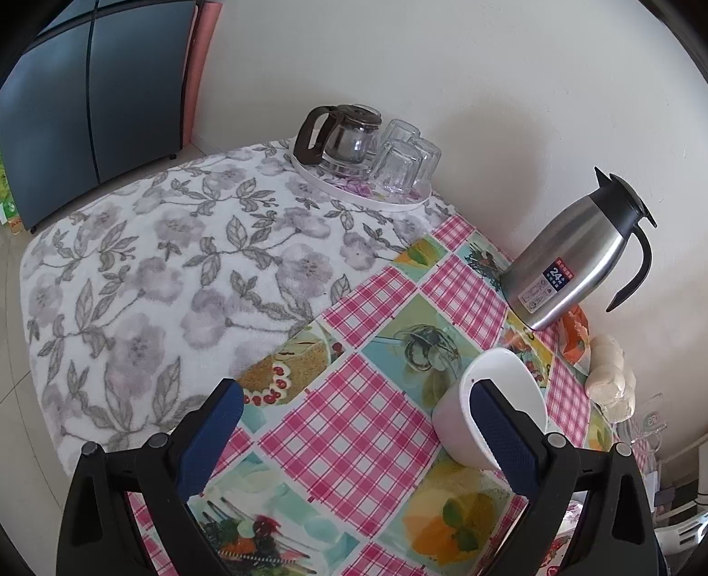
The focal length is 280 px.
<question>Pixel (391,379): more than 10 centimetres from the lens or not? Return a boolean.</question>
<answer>true</answer>
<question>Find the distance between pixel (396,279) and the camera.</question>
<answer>Approximately 33.2 centimetres.</answer>
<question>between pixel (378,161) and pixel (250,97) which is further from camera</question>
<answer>I think pixel (250,97).</answer>
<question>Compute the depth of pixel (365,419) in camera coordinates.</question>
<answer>Maybe 21.7 centimetres.</answer>
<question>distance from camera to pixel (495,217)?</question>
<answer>49.1 centimetres.</answer>
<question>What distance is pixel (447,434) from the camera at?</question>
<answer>About 20.5 centimetres from the camera.</answer>
